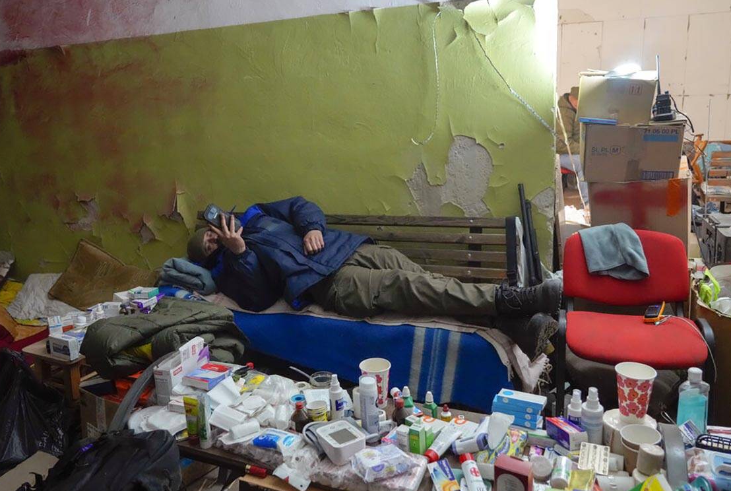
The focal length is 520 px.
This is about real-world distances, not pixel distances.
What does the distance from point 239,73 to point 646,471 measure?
120 inches

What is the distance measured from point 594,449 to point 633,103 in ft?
6.18

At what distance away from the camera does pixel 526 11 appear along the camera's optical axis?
2729 mm

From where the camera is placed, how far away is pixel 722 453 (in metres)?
1.25

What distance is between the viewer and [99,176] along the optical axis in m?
3.88

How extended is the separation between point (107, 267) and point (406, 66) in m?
2.62

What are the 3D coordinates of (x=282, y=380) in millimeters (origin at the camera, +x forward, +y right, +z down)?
(1802, -288, 469)

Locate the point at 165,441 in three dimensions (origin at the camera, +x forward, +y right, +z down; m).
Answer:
(1.44, -0.56, 0.55)

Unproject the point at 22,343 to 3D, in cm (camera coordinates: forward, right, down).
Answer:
(315, -211, 60)

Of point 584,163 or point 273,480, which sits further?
point 584,163

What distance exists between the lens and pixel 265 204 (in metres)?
3.19

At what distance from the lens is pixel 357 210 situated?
3214mm

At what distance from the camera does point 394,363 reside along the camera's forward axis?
2.47 m

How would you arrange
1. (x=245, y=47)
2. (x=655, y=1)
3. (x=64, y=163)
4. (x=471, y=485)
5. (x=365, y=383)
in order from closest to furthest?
(x=471, y=485)
(x=365, y=383)
(x=245, y=47)
(x=64, y=163)
(x=655, y=1)

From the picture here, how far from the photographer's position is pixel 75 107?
3877mm

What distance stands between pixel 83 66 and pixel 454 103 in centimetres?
280

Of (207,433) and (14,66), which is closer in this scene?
(207,433)

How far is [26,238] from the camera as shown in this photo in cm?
424

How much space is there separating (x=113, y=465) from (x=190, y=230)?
96.1 inches

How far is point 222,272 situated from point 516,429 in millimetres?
1979

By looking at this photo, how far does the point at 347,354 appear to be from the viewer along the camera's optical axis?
254 cm

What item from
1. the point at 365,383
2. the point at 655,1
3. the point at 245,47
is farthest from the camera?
the point at 655,1

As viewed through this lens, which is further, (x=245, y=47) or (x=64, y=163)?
(x=64, y=163)
